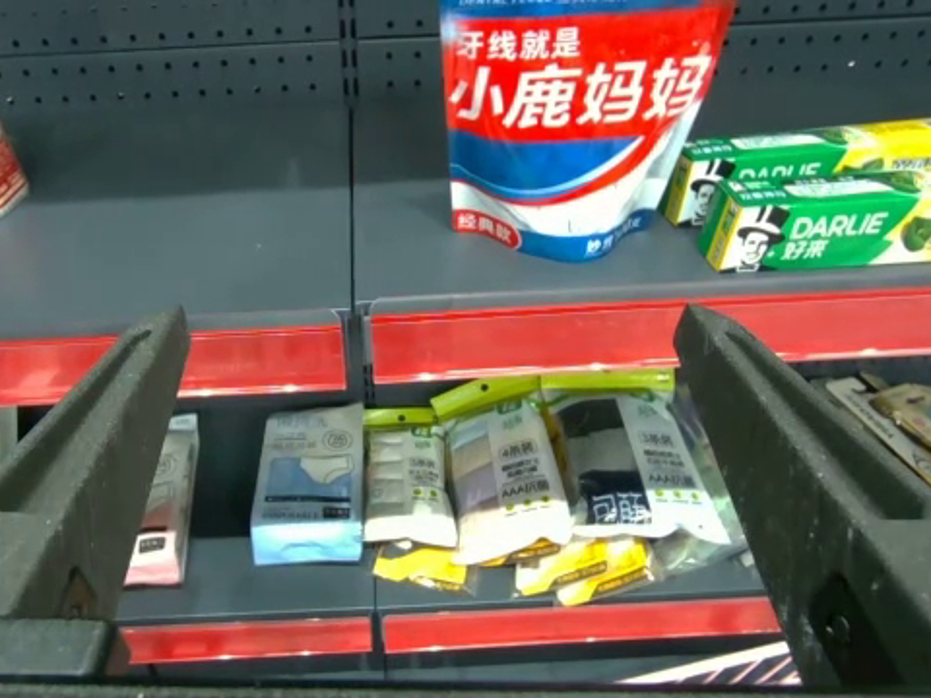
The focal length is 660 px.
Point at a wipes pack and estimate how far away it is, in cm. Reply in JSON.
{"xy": [307, 501], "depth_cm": 71.2}
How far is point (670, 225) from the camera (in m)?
0.418
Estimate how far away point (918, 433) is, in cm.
77.9
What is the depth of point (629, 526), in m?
0.624
